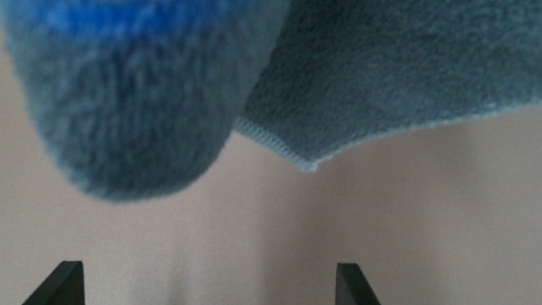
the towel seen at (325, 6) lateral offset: right 0.036 m
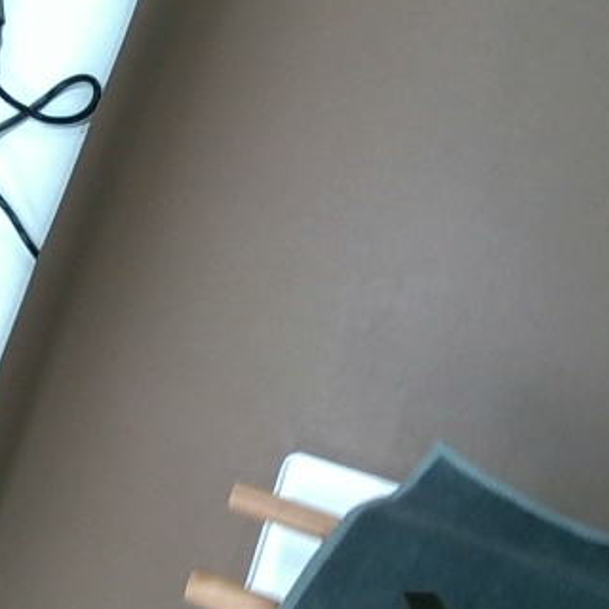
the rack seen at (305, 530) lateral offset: right 0.046 m
